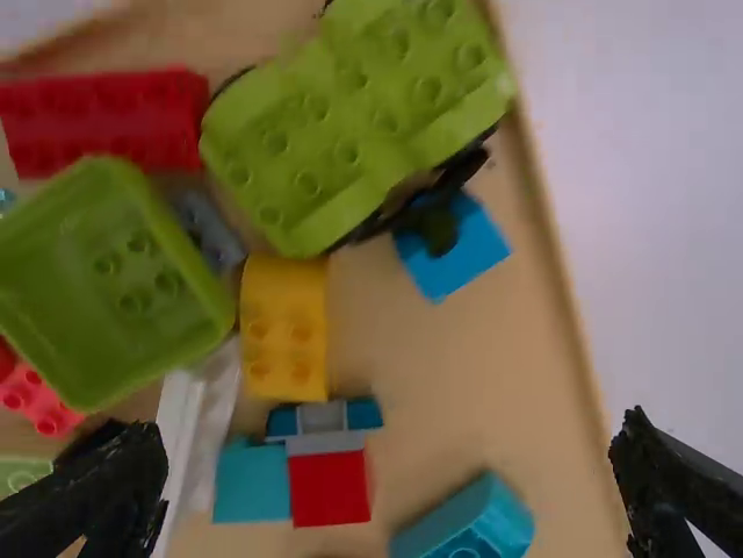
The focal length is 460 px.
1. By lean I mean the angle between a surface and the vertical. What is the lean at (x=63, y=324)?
29°.
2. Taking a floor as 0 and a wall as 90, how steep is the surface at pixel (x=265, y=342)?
3°.
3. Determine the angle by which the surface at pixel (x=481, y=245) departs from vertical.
89°.
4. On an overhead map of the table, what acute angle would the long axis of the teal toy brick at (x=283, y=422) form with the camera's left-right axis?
7°.
